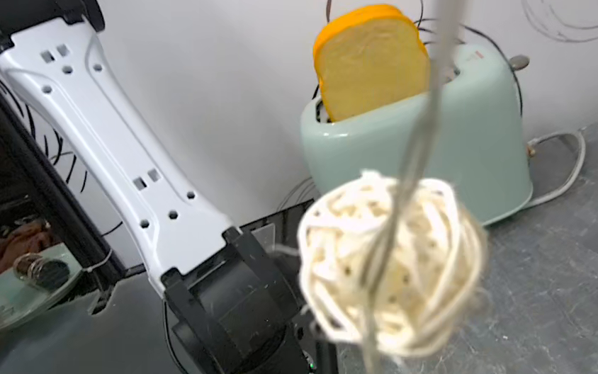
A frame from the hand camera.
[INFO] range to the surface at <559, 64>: 0.620 m.
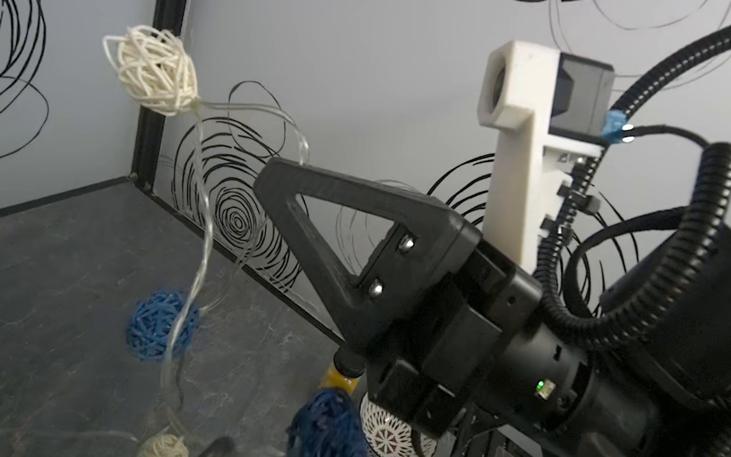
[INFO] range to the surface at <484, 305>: 0.143 m.
